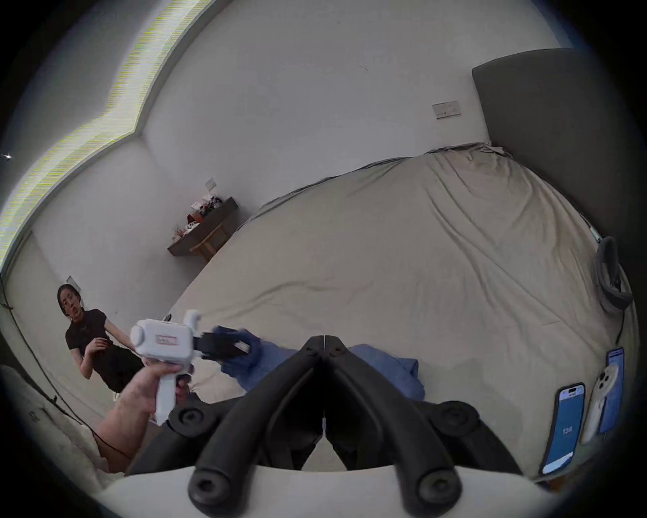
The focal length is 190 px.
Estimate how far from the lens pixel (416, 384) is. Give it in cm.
The depth is 22.2 cm.

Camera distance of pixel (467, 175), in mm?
The camera is 617 mm from pixel (467, 175).

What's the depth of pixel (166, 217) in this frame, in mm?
I'd estimate 1832 mm.

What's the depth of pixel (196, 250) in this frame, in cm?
That's 157.1 cm.

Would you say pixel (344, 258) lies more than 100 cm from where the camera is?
Nope

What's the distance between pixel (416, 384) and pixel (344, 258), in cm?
Roughly 41.3 cm in a straight line.

